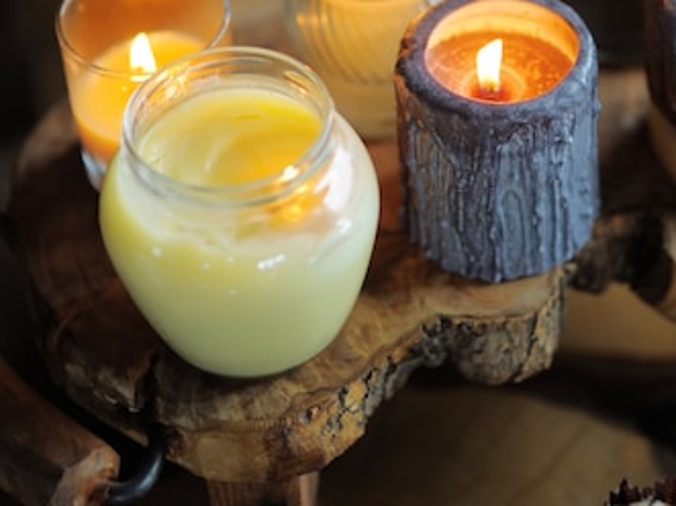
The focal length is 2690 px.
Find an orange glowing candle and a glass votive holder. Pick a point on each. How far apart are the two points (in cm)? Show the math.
Orange glowing candle: pixel (499, 131), depth: about 91.0 cm
Glass votive holder: pixel (239, 211), depth: about 88.5 cm
Gap across the image: about 8.9 cm
Depth gap = 91.0 - 88.5 = 2.5 cm
Total distance = sqrt(gap across the image^2 + depth gap^2) = sqrt(8.9^2 + 2.5^2) = 9.2 cm
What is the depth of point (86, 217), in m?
0.991
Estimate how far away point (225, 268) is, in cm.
88.5
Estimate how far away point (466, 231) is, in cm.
94.4
